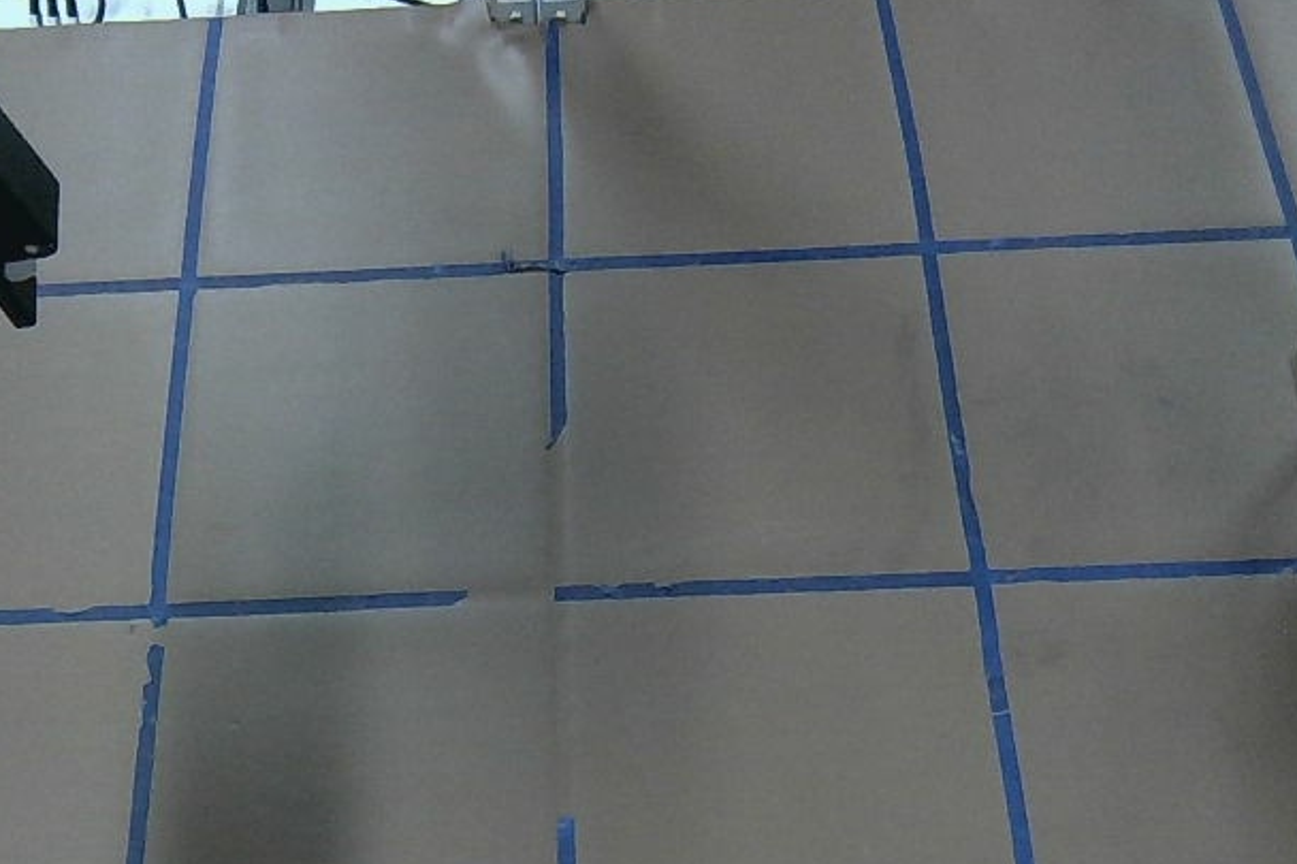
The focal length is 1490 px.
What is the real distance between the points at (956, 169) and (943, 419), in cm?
19.6
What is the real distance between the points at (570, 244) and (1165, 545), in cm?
41.8
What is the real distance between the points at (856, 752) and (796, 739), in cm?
3.4
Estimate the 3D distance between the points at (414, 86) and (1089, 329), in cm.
48.7
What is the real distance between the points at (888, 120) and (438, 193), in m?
0.310
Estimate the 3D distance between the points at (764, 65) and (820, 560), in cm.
38.9
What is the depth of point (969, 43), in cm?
103.9
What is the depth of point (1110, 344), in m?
0.939
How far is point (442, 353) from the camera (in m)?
0.957
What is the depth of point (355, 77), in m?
1.056
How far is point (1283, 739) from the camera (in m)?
0.827
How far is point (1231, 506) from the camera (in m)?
0.883
